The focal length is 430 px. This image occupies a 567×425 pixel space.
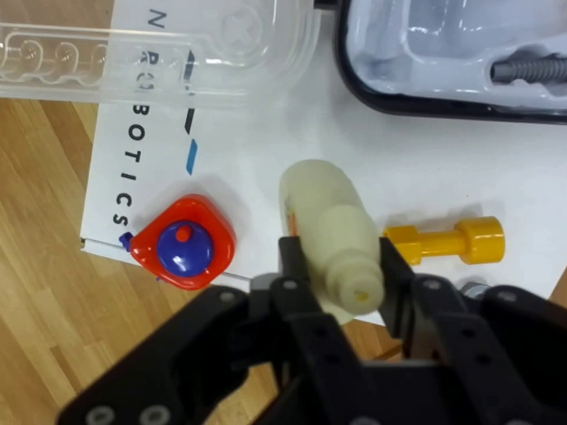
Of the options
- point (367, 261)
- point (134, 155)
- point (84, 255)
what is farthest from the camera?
point (84, 255)

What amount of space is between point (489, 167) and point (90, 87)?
0.240m

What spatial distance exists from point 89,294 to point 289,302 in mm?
359

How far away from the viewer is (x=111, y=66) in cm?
24.0

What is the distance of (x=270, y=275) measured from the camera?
0.148m

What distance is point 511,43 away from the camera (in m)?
0.211

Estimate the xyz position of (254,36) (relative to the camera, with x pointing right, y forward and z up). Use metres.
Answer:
(-0.016, 0.243, 0.099)

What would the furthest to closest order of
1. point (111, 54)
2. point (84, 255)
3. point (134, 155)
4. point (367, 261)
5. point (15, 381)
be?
point (15, 381) > point (84, 255) > point (134, 155) > point (111, 54) > point (367, 261)

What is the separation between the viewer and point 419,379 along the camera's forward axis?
9.3 cm

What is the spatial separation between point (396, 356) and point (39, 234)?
369mm

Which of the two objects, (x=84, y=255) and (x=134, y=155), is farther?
(x=84, y=255)

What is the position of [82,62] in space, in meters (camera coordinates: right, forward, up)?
(-0.112, 0.236, 0.084)

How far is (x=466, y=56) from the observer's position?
212 millimetres

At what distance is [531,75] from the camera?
21.2cm

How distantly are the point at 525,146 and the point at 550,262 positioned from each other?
8.4 centimetres

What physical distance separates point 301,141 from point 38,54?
0.157 metres

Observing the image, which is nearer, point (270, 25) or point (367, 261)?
point (367, 261)

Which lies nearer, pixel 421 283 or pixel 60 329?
pixel 421 283

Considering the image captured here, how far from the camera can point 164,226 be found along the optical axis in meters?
0.255

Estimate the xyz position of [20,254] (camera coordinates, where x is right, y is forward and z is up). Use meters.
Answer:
(-0.251, 0.400, -0.040)

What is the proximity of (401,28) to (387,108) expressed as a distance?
0.037 meters

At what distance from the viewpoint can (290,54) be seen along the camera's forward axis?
9.40 inches

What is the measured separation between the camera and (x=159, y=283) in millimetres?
415
